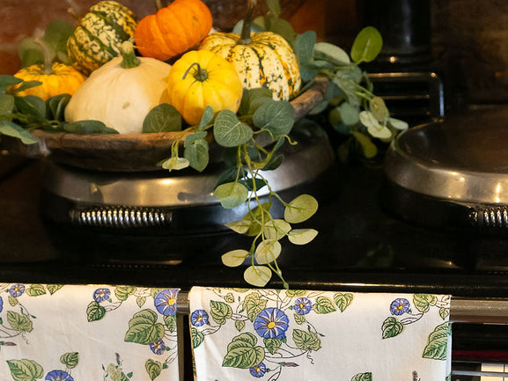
The range from the camera to the white pumpkin @ <121, 92> is 1.66m.
Seen from the camera, pixel <99, 18> lies at a depth of 1.80m.
Seen from the camera, the orange pumpkin @ <173, 28> lies at a depth of 1.72m.
Of pixel <231, 4> and pixel <3, 322>, the more remote from the camera is pixel <231, 4>.
The distance from the camera to pixel <478, 322> is 1.50m.
The actual distance between the orange pumpkin @ <173, 28> and the white pumpkin @ <121, 92> is close to 0.12m.
